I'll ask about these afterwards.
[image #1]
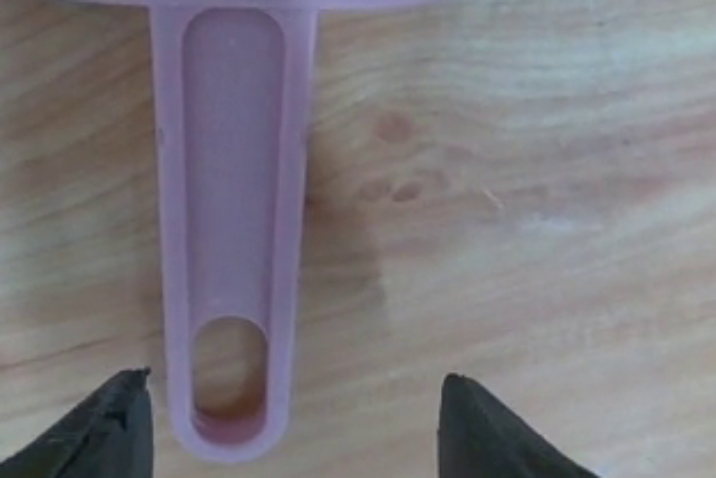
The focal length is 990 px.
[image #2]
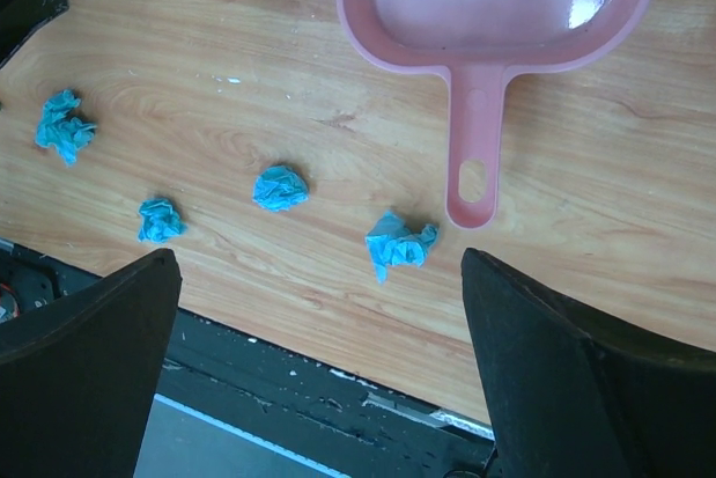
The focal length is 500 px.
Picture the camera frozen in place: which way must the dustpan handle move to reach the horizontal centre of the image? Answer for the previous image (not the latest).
Right
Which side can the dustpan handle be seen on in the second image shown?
Right
